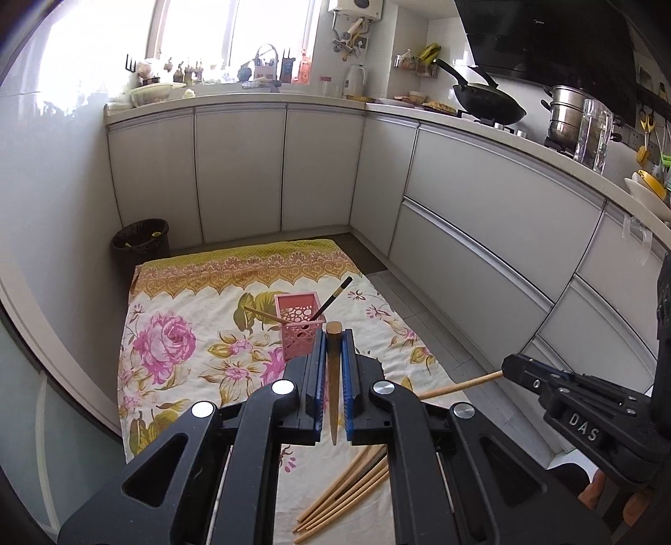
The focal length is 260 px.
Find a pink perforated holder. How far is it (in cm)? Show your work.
Pixel: (294, 307)
Endpoints: (280, 328), (325, 320)
Size in the image = √((325 - 280)² + (328 - 320)²) = 46 px
Real size ≈ 7.4 cm
Distance = focal length · real size / size in the image = 260 · 7.4 / 46 = 41.8 cm
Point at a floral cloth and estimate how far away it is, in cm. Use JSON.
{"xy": [192, 345], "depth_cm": 44.2}
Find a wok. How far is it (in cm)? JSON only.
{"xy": [483, 101], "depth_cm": 70.9}
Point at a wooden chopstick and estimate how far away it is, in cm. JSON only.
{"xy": [245, 307], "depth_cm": 54.5}
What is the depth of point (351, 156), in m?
1.235
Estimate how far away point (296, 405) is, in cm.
7.2
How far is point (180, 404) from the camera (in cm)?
33.8
